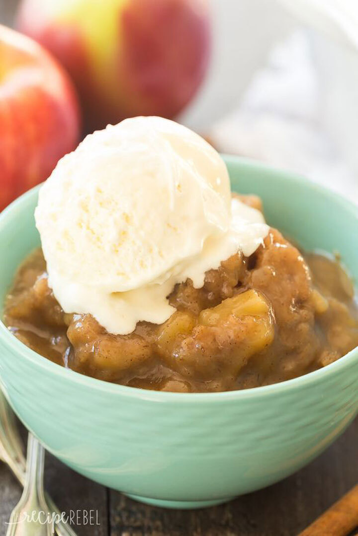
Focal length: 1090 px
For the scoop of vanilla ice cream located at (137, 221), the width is 6 cm.
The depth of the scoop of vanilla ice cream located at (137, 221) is 30 cm.
